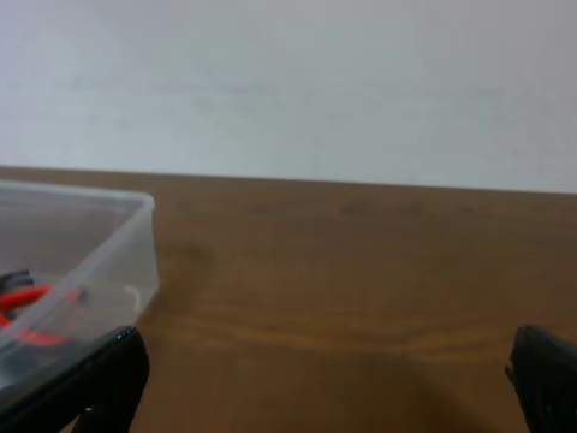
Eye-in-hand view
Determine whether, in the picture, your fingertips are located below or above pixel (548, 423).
The fingertips appear above pixel (548, 423) in the picture.
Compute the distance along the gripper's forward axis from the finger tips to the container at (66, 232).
26.2 cm or so.
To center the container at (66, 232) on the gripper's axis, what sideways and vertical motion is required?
It's 24.9 cm left and 10.1 cm down.
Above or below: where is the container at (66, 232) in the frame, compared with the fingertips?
The container at (66, 232) appears above the fingertips in the frame.
